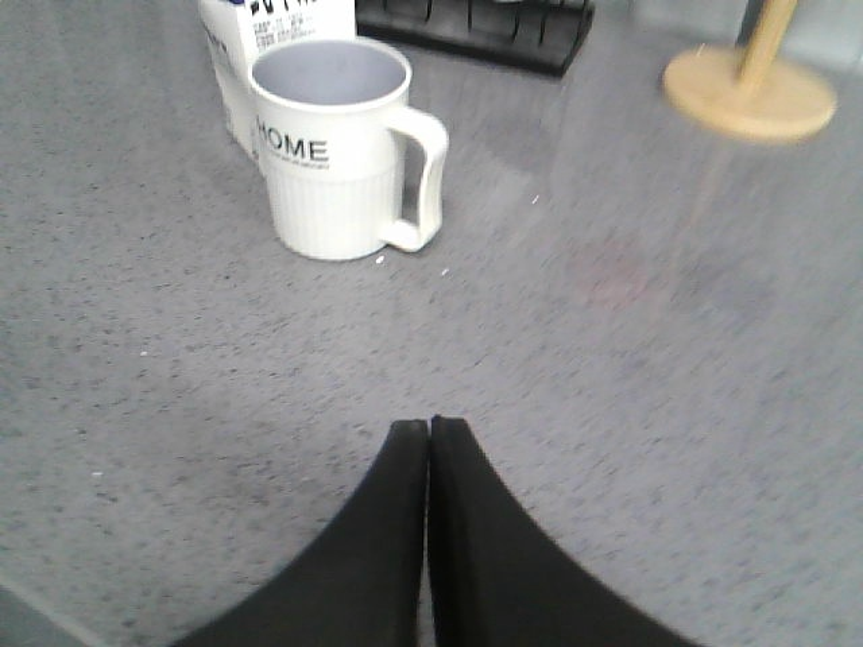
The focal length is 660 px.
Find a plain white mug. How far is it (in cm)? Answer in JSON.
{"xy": [337, 117], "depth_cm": 31.4}
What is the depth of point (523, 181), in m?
0.453
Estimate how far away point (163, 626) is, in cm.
24.2
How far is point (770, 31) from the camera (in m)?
0.527
